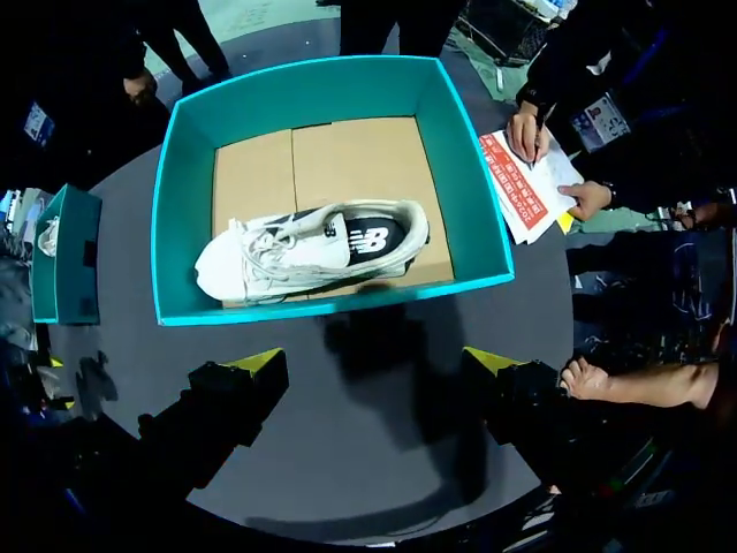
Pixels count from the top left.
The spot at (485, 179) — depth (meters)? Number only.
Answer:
0.221
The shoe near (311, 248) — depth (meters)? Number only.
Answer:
0.234
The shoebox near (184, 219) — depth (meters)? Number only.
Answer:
0.242
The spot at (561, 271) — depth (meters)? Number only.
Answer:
0.375
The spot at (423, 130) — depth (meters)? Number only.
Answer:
0.345
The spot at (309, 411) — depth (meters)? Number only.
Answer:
0.308
